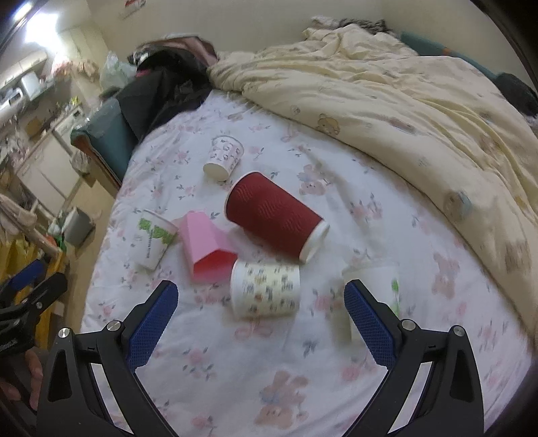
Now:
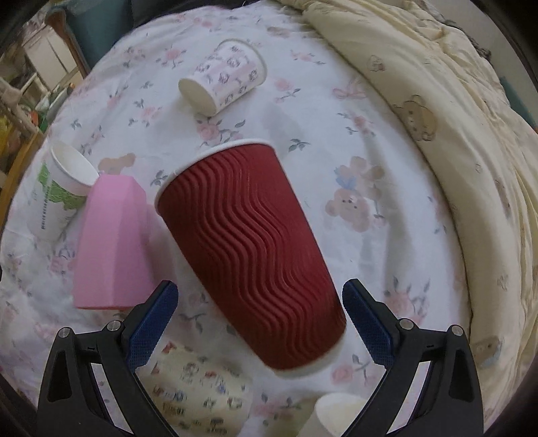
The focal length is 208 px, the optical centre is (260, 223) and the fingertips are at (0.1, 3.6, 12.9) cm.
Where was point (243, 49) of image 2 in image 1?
[227, 139]
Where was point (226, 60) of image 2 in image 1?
[222, 148]
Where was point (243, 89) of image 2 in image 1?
[236, 160]
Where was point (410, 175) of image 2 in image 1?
[336, 156]
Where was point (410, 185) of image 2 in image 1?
[338, 160]
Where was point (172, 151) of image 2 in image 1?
[215, 202]
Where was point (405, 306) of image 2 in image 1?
[365, 211]
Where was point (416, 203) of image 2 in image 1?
[345, 166]
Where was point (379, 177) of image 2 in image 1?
[320, 167]
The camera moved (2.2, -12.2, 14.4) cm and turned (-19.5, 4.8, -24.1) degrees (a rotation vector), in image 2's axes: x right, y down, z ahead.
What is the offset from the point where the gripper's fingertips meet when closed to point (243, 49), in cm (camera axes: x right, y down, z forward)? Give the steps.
Same point in image 1: (227, 139)
Lens distortion: too large to triangulate
Estimated depth ≈ 14.7 cm
Right of the camera ≈ -1.7 cm
Down from the camera ≈ -16.8 cm
Offset = (right, down, depth) − fingertips = (-1.7, -16.8, 14.7) − (0.1, 3.6, 12.9) = (-1.8, -20.4, 1.8) cm
Between the fingers? no
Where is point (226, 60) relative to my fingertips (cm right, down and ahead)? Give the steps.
Same point in image 1: (222, 148)
Lens distortion: too large to triangulate
Estimated depth ≈ 14.6 cm
Right of the camera ≈ -3.2 cm
Down from the camera ≈ -15.2 cm
Offset = (right, down, depth) − fingertips = (-3.2, -15.2, 14.6) − (0.1, 3.6, 12.9) = (-3.3, -18.8, 1.7) cm
Between the fingers? no
